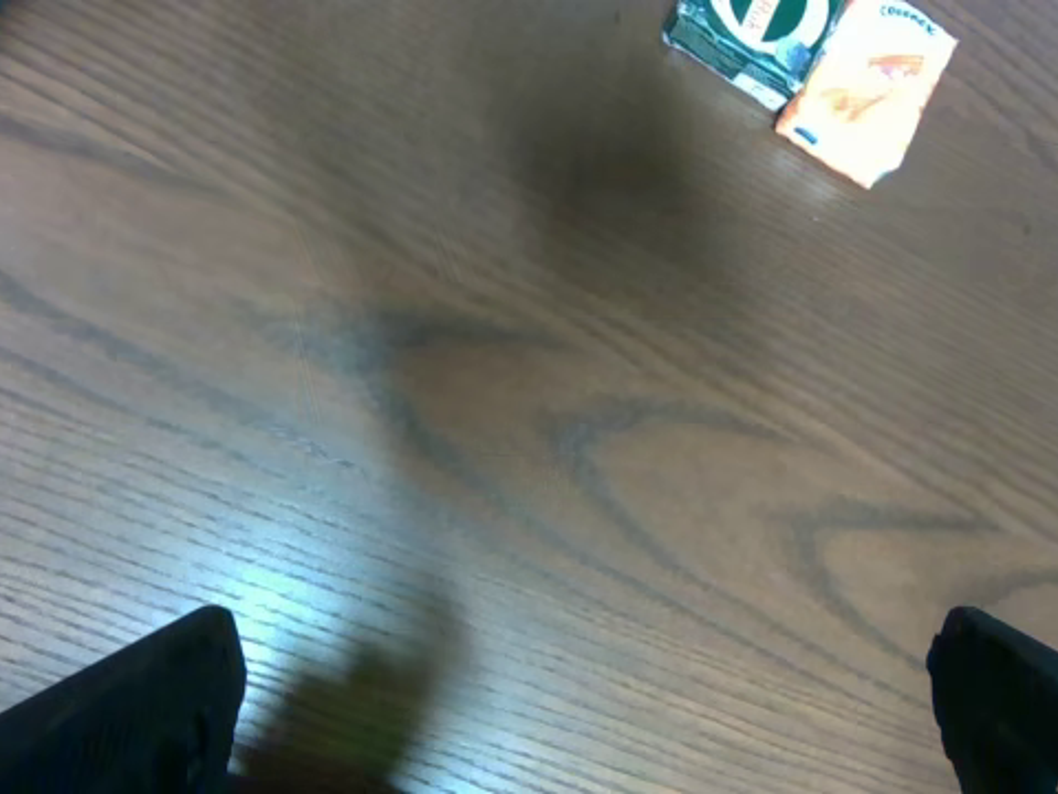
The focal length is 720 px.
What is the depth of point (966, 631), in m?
0.087
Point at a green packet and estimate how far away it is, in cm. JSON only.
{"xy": [754, 40], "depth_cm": 29.2}
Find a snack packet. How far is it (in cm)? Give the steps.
Pixel: (851, 117)
Opposite edges: (821, 57), (919, 116)
Size in pixels = √((919 - 821)² + (116 - 57)²) = 114 px
Real size ≈ 5.0 cm
Depth = focal length × real size / size in pixels = 720 × 5.0 / 114 = 31.6 cm
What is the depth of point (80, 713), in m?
0.069
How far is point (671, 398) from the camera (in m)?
0.299
